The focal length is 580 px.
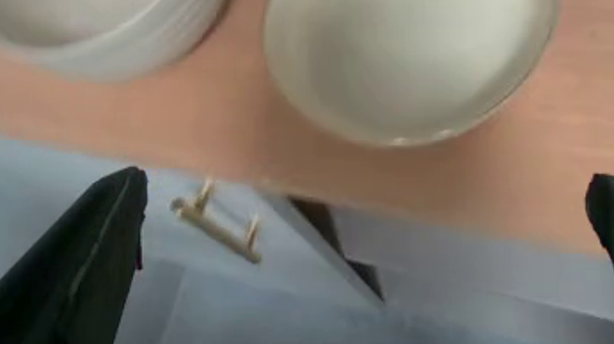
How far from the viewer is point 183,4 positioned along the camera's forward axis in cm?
29.6

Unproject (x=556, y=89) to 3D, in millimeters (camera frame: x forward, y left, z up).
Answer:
(279, -121, 40)

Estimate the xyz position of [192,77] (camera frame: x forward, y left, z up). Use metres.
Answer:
(0.342, 0.066, 0.055)

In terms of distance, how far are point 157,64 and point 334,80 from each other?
9.9 cm

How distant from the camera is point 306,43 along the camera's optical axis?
0.325 m

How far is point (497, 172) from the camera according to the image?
0.268 meters

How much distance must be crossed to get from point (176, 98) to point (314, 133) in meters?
0.090

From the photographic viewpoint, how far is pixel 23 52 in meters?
0.299

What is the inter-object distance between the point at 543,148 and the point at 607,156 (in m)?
0.028

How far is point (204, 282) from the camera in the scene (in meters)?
1.081

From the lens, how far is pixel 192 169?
31.6 centimetres

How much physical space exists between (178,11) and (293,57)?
63 millimetres

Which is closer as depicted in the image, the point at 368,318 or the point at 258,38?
the point at 258,38

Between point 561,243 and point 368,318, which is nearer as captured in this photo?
point 561,243

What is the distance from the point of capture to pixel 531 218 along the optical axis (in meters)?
0.253

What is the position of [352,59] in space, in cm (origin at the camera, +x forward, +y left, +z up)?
(31.7, -2.5, 6.1)

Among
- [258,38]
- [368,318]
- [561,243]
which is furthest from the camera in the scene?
[368,318]

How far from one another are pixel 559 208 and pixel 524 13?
10.3 centimetres

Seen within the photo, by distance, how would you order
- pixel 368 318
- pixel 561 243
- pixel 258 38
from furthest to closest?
pixel 368 318, pixel 258 38, pixel 561 243

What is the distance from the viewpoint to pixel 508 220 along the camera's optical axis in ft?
0.836

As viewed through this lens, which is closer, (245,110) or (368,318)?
(245,110)

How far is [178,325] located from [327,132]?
2.869ft

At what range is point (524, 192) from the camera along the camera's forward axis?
25.9 cm
